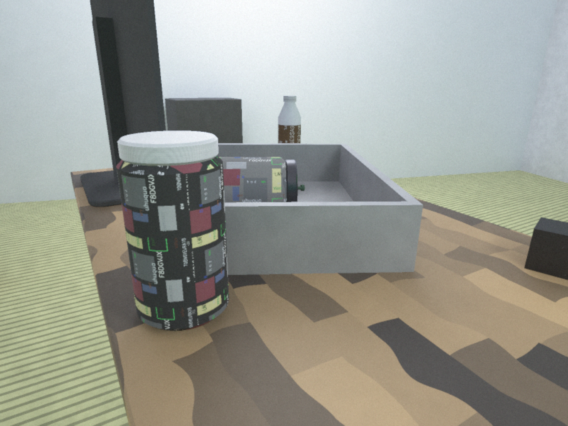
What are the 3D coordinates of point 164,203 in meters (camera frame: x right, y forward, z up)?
(-0.083, 0.264, 0.007)

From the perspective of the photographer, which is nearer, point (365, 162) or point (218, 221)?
point (218, 221)

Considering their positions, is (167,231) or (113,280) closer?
(167,231)

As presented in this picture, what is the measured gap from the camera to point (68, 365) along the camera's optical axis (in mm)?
1120

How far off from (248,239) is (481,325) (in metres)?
0.222

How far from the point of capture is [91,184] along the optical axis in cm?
68.5

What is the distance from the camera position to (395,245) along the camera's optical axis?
39.3 centimetres

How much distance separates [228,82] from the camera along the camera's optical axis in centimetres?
267.2

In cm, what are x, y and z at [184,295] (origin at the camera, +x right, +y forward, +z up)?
(-7.6, 29.0, -6.3)

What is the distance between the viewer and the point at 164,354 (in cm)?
28.0

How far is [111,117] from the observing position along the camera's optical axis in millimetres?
637

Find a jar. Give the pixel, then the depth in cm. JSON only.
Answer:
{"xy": [175, 226], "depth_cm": 27.1}

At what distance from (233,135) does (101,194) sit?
2.039m

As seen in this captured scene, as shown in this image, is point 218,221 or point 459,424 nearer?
point 459,424

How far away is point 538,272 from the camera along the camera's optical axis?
406 mm

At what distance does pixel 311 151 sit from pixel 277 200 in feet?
0.868

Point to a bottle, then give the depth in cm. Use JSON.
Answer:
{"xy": [289, 122], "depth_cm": 85.9}

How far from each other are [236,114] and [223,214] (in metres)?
2.379

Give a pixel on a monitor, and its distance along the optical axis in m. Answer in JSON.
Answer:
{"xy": [125, 83], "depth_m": 0.604}

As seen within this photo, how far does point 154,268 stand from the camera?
28.2 cm
